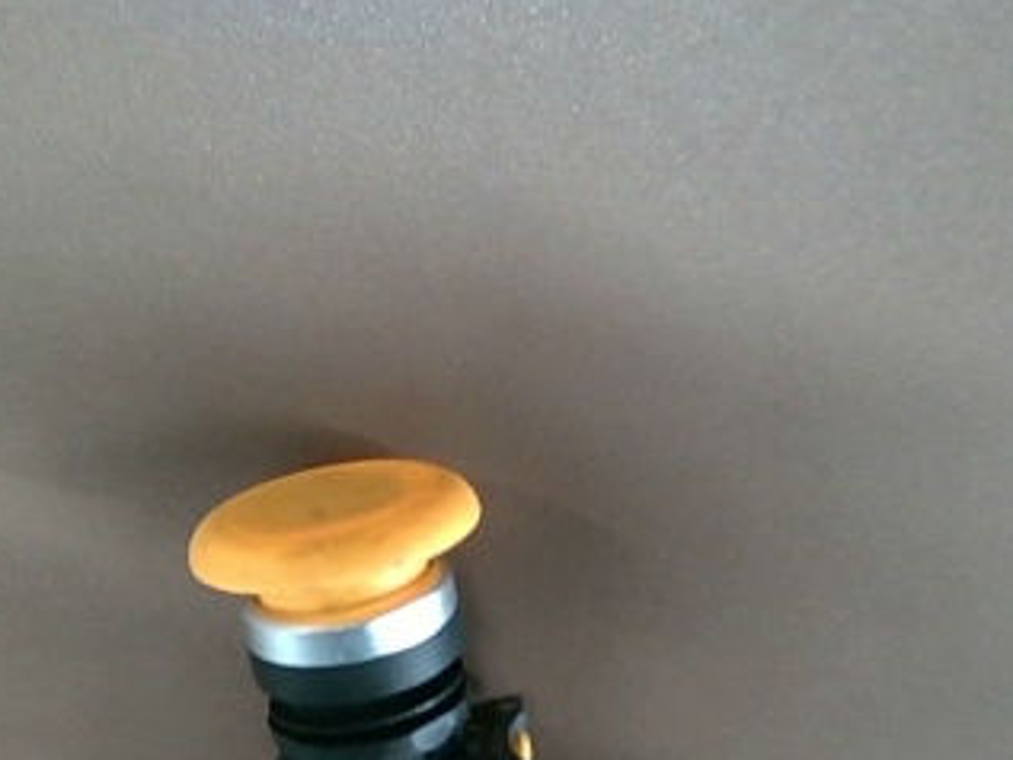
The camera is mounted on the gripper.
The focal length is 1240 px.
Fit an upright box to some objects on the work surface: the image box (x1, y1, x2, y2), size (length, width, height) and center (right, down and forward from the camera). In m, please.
orange push button switch: [189, 460, 479, 623]; [0.036, 0.015, 0.032]; [-0.022, 0.020, 0.164] m

